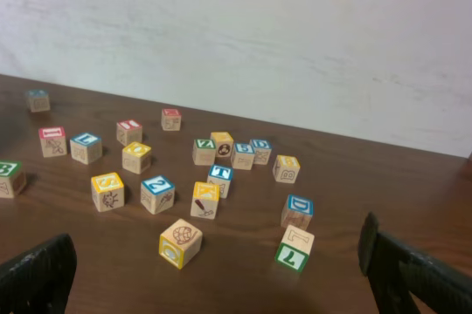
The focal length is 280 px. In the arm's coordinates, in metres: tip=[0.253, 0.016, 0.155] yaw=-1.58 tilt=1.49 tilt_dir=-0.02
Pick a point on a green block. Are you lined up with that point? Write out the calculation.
Green block: at (291, 257)
Spot straight below the gripper: below the picture
Error right in the picture ≈ 0.099 m
Error up in the picture ≈ 0.139 m
Picture right, in the arm's axes = (cos(yaw), sin(yaw)) = (cos(-1.58), sin(-1.58)) = (-0.009, -1.000)
Picture up, in the arm's axes = (-sin(yaw), cos(yaw)) = (1.000, -0.009)
Move = error right · picture right + error up · picture up = 0.099 · (-0.009, -1.000) + 0.139 · (1.000, -0.009) = (0.138, -0.100) m
Target = tip + move = (0.253, 0.016) + (0.138, -0.100) = (0.391, -0.084) m
Length of the move = √(0.138² + (-0.100)²) = 0.170 m
Lined up (within 0.02 m)? 0.170 ≥ 0.02, so no
